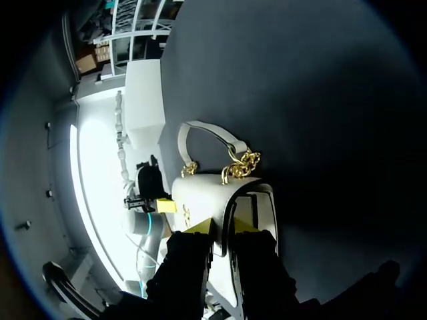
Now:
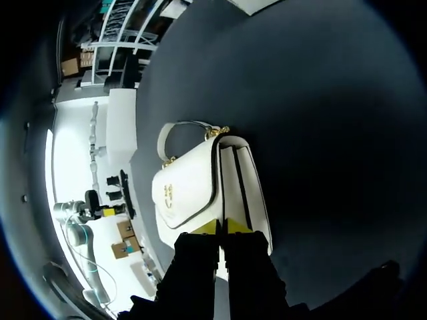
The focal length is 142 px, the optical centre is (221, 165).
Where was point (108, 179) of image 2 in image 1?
[138, 166]
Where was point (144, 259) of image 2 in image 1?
hidden
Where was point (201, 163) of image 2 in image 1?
moved
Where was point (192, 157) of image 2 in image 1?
moved
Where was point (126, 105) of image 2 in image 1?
[148, 76]
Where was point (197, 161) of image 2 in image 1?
moved
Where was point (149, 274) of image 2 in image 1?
hidden
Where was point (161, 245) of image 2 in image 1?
hidden
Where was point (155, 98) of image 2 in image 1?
[187, 48]
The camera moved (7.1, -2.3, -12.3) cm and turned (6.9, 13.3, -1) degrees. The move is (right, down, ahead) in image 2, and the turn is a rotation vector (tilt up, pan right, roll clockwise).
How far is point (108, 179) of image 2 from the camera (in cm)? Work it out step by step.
Same point in image 1: (138, 166)
Lens distortion: too large to triangulate
Depth by eye: about 163.9 cm
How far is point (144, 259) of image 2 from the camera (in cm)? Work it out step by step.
Same point in image 1: hidden, so can't triangulate
Depth by eye: about 206.0 cm
